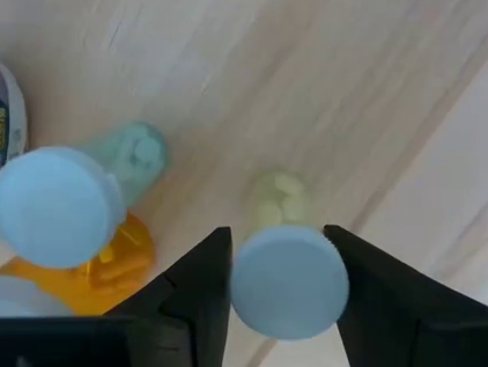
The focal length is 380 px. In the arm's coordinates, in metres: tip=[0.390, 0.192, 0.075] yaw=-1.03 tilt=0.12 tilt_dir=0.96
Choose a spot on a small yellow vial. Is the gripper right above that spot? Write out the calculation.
Small yellow vial: at (272, 198)
Going straight down, the gripper lands at: (276, 243)
Gap right in the image ≈ -0.001 m
Gap up in the image ≈ 0.005 m
Image right, in the arm's axes = (cos(yaw), sin(yaw)) = (cos(-1.03), sin(-1.03)) = (0.515, -0.857)
Image up, in the arm's axes = (-sin(yaw), cos(yaw)) = (0.857, 0.515)
Move = gap right × image right + gap up × image up = -0.001 × (0.515, -0.857) + 0.005 × (0.857, 0.515) = (0.004, 0.003) m
Goal = tip + move = (0.390, 0.192) + (0.004, 0.003) = (0.394, 0.195) m
Distance to move = √(0.004² + 0.003²) = 0.005 m
Lined up (within 0.02 m)? 0.005 < 0.02, so yes
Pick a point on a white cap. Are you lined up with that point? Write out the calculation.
White cap: at (290, 281)
Going straight down, the gripper lands at: (276, 243)
Gap right in the image ≈ 0.002 m
Gap up in the image ≈ 0.003 m
Image right, in the arm's axes = (cos(yaw), sin(yaw)) = (cos(-1.03), sin(-1.03)) = (0.515, -0.857)
Image up, in the arm's axes = (-sin(yaw), cos(yaw)) = (0.857, 0.515)
Move = gap right × image right + gap up × image up = 0.002 × (0.515, -0.857) + 0.003 × (0.857, 0.515) = (0.004, 0.000) m
Goal = tip + move = (0.390, 0.192) + (0.004, 0.000) = (0.394, 0.192) m
Distance to move = √(0.004² + 0.000²) = 0.004 m
Lined up (within 0.02 m)? 0.004 < 0.02, so yes
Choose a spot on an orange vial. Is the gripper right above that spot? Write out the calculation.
Orange vial: at (105, 270)
Going straight down, the gripper lands at: (276, 243)
Gap right in the image ≈ -0.063 m
Gap up in the image ≈ -0.022 m
Image right, in the arm's axes = (cos(yaw), sin(yaw)) = (cos(-1.03), sin(-1.03)) = (0.515, -0.857)
Image up, in the arm's axes = (-sin(yaw), cos(yaw)) = (0.857, 0.515)
Move = gap right × image right + gap up × image up = -0.063 × (0.515, -0.857) + (-0.022) × (0.857, 0.515) = (-0.051, 0.043) m
Goal = tip + move = (0.390, 0.192) + (-0.051, 0.043) = (0.339, 0.235) m
Distance to move = √((-0.051)² + 0.043²) = 0.067 m
Lined up (within 0.02 m)? 0.067 ≥ 0.02, so no
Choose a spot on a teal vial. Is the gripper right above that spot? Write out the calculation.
Teal vial: at (137, 151)
Going straight down, the gripper lands at: (276, 243)
Gap right in the image ≈ -0.046 m
Gap up in the image ≈ 0.024 m
Image right, in the arm's axes = (cos(yaw), sin(yaw)) = (cos(-1.03), sin(-1.03)) = (0.515, -0.857)
Image up, in the arm's axes = (-sin(yaw), cos(yaw)) = (0.857, 0.515)
Move = gap right × image right + gap up × image up = -0.046 × (0.515, -0.857) + 0.024 × (0.857, 0.515) = (-0.003, 0.052) m
Goal = tip + move = (0.390, 0.192) + (-0.003, 0.052) = (0.387, 0.244) m
Distance to move = √((-0.003)² + 0.052²) = 0.052 m
Lined up (within 0.02 m)? 0.052 ≥ 0.02, so no
